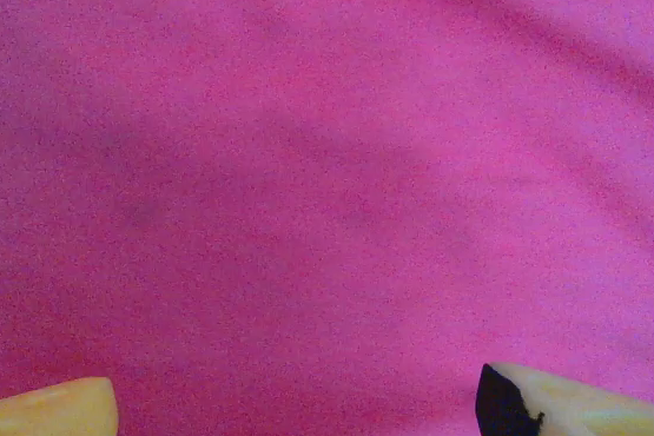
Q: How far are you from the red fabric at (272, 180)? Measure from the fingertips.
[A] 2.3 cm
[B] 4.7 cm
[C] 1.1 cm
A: B
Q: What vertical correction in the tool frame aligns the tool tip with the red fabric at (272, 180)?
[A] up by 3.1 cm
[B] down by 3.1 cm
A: A
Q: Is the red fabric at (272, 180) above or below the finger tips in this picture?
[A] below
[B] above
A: B
